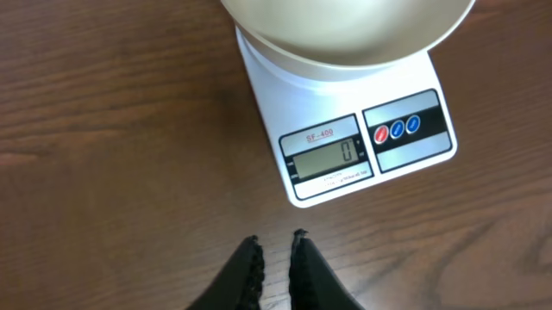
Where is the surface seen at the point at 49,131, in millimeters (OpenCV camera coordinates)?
(-200, -21, 243)

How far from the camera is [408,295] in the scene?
23.7 cm

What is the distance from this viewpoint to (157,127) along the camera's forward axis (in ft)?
0.81

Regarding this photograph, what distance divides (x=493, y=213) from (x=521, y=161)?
56mm

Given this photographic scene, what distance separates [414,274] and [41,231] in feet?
1.04

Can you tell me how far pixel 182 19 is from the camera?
25.9 cm

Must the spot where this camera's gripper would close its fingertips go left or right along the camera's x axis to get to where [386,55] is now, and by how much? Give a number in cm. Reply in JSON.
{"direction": "right", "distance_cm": 7.7}

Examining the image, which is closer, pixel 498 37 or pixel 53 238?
pixel 53 238

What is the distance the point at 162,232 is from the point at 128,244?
0.03 m

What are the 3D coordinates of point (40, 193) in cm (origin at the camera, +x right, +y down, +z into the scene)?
(-20.3, 3.2, 23.6)

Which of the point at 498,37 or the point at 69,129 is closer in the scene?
the point at 69,129

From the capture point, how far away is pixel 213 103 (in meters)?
0.25

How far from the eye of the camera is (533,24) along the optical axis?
0.27 metres

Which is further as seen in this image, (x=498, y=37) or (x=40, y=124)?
(x=498, y=37)

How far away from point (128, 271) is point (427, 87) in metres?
0.29

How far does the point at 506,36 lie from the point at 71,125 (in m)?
0.41

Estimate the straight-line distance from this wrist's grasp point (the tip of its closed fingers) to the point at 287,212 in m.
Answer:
0.15

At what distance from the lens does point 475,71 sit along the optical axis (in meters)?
0.26

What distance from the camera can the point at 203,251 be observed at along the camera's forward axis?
23.5 cm

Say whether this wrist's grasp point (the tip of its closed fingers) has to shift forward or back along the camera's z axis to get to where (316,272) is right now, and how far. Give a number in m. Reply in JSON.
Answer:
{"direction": "back", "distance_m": 0.025}

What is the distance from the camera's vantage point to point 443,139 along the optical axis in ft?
0.77

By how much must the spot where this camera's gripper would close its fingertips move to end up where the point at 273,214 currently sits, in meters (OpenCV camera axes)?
(-0.003, 0.017, 0.145)

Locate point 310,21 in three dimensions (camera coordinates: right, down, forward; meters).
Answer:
(0.025, -0.105, 0.220)

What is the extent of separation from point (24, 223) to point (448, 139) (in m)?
0.36

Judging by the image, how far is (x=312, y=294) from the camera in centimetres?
6.3
